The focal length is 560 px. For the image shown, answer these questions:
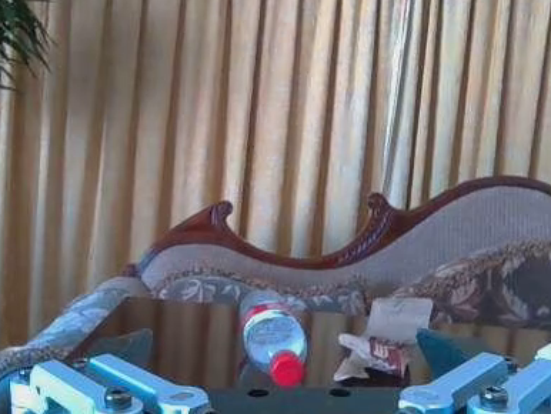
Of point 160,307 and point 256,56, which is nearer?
point 160,307

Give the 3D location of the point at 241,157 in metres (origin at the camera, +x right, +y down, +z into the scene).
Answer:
(-0.154, -0.224, 2.560)

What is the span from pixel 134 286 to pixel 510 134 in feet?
6.106

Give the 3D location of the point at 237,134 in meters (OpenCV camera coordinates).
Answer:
(-0.173, -0.327, 2.553)

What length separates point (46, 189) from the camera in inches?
98.40

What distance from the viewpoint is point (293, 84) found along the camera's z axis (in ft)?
8.411

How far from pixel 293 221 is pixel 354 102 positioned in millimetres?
611

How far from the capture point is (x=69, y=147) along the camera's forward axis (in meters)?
2.527

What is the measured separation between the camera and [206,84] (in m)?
2.539

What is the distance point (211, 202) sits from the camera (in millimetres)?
2543

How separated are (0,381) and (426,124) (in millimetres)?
2104

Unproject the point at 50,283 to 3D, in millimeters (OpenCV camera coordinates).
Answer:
(-1033, 351, 2543)

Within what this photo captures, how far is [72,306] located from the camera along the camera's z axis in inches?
62.39

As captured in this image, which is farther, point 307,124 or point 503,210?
point 307,124

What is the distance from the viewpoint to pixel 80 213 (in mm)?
2561

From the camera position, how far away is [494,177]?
212.8cm

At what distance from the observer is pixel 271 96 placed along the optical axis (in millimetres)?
2547

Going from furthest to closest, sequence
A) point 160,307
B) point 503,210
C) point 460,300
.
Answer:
point 503,210 > point 460,300 > point 160,307

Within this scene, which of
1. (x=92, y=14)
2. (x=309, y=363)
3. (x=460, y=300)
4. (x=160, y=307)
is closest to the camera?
(x=309, y=363)

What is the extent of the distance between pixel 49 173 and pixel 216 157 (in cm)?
75.7

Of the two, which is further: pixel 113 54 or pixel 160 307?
pixel 113 54

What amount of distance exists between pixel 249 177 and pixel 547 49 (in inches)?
59.66

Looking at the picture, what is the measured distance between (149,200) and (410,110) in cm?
126.5
